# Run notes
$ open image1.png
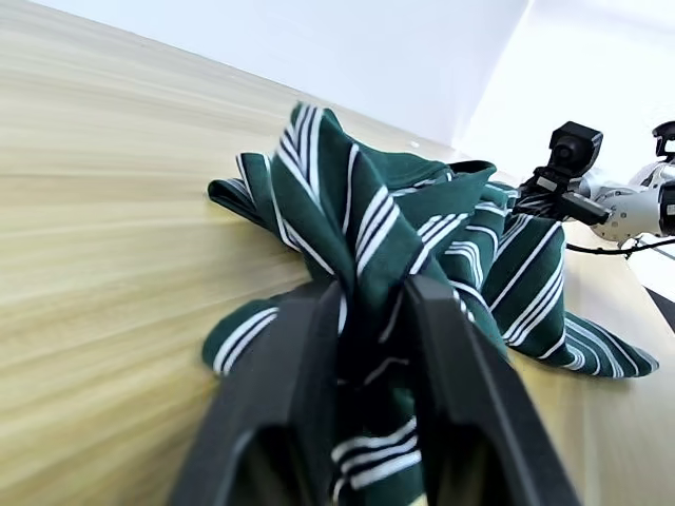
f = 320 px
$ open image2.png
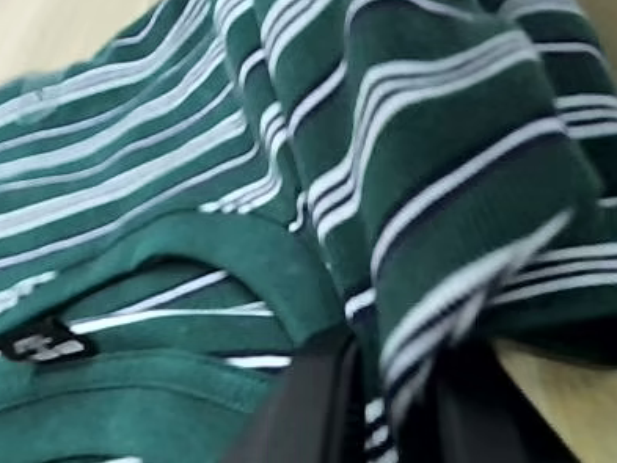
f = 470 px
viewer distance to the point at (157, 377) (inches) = 5.3
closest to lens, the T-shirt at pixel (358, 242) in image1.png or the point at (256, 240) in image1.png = T-shirt at pixel (358, 242) in image1.png
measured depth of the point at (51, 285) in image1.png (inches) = 4.5
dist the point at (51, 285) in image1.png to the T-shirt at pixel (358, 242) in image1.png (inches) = 4.4
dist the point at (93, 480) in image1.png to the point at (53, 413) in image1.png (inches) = 0.9
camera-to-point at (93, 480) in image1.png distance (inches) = 3.0
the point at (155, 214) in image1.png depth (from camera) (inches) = 6.5
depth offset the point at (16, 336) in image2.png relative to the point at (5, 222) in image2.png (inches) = -2.1
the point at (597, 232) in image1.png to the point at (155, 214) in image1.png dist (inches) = 17.9
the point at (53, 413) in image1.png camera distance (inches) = 3.3
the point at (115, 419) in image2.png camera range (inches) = 5.1
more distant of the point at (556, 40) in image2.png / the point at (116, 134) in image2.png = point at (116, 134) in image2.png
